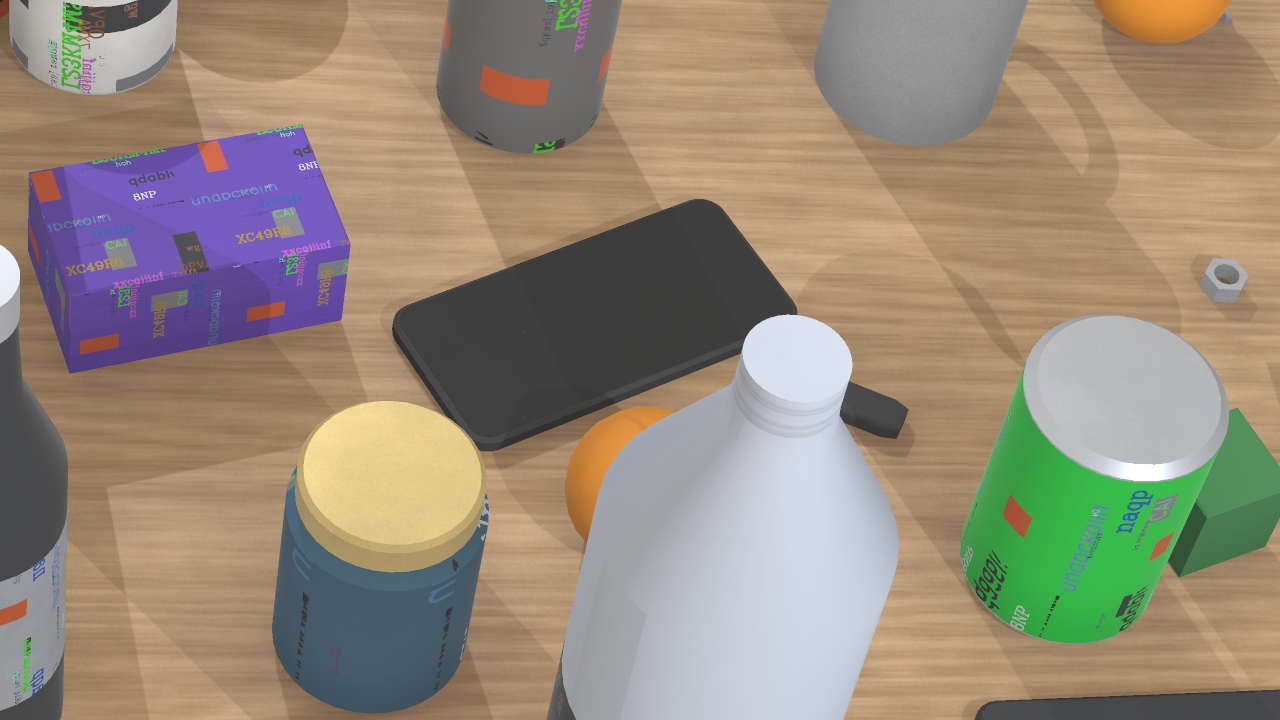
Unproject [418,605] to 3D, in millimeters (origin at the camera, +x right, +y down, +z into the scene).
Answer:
(-74, 82, 1126)

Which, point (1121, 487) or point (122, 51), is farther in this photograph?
point (122, 51)

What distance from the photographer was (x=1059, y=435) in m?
1.16

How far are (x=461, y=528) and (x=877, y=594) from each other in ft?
0.67

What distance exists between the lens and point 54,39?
4.311ft

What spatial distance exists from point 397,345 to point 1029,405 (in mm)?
255

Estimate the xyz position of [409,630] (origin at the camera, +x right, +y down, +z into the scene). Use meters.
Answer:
(-0.078, 0.091, 1.137)

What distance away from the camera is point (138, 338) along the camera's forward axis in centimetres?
125.1

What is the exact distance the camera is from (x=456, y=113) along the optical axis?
1346 millimetres

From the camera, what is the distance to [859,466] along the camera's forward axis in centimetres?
94.0

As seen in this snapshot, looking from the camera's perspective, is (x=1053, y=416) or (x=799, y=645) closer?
(x=799, y=645)

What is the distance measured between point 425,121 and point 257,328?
13.4 cm

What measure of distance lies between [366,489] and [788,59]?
37.2cm

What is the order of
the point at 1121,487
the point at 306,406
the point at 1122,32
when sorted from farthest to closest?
the point at 1122,32
the point at 306,406
the point at 1121,487

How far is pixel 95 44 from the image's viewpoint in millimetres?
1313

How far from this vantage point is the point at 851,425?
1291mm

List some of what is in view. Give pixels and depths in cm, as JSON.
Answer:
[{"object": "can", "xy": [1092, 477], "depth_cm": 116.2}, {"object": "nut", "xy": [1227, 273], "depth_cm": 136.5}]

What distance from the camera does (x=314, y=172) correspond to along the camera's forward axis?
1270 millimetres
